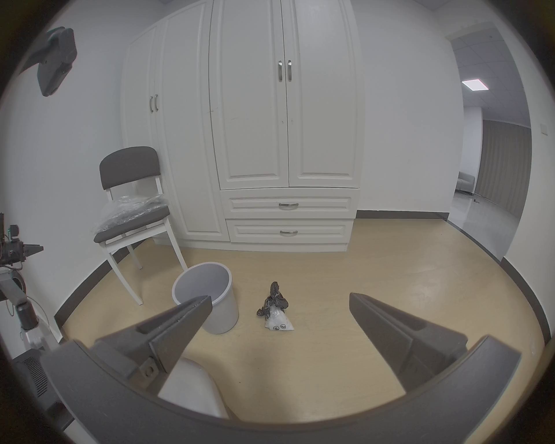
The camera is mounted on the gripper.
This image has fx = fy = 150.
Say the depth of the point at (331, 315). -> 577 millimetres.
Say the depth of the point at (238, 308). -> 632 millimetres.
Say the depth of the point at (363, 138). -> 638 millimetres.
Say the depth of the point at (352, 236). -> 1137 millimetres.
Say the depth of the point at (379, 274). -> 757 millimetres.
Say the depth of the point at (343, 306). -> 607 millimetres.
